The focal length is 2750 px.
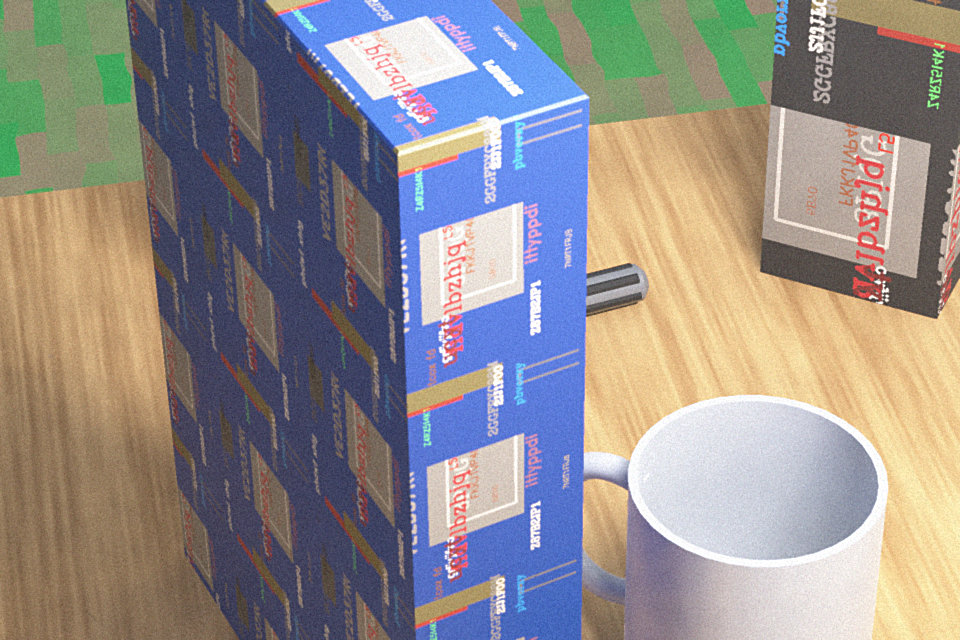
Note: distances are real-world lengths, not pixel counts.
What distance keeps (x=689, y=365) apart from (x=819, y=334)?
6.0 centimetres

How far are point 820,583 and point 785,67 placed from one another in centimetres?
28.8

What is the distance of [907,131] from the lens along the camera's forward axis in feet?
3.732

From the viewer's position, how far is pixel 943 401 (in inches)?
45.07

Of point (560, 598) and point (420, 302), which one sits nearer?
point (420, 302)

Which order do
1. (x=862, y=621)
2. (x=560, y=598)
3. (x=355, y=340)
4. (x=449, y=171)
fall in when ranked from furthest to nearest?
1. (x=862, y=621)
2. (x=560, y=598)
3. (x=355, y=340)
4. (x=449, y=171)

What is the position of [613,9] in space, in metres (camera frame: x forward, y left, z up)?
(2.547, -0.123, 0.287)

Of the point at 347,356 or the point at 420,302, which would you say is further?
the point at 347,356

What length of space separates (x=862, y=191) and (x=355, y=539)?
37.9 centimetres

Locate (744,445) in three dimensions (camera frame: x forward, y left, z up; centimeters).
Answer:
(100.5, -9.7, -4.6)

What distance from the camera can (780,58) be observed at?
3.755ft

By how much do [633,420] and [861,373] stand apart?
102 millimetres

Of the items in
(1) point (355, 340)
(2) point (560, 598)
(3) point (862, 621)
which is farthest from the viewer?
(3) point (862, 621)

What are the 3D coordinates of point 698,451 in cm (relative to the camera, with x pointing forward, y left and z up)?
(100.2, -7.9, -4.8)

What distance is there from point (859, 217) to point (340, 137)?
0.451 meters

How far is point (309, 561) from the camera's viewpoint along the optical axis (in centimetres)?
92.3

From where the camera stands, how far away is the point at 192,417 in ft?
3.292

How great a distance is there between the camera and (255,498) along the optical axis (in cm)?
96.0

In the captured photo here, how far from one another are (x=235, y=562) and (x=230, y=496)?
3.3 centimetres

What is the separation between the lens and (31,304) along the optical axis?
120.4 cm

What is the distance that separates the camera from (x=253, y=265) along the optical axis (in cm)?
88.0

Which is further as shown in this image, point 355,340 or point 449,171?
point 355,340

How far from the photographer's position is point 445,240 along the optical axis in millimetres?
758
